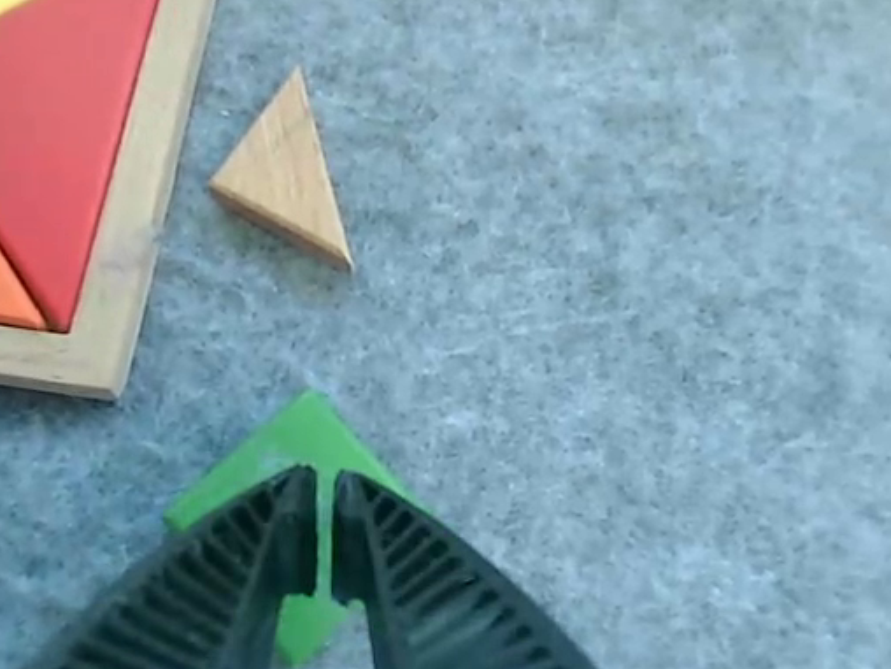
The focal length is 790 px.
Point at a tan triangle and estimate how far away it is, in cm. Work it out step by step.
Position in the image: (272, 181)
Opposite edges: (218, 197), (327, 168)
Size in the image = √((327 - 218)² + (197 - 168)²) = 113 px
Actual size ≈ 2.3 cm
Distance from the camera = focal length × actual size / size in the image = 790 × 2.3 / 113 = 16.1 cm
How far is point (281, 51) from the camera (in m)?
0.180
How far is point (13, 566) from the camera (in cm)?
14.3
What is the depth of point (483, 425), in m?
0.157
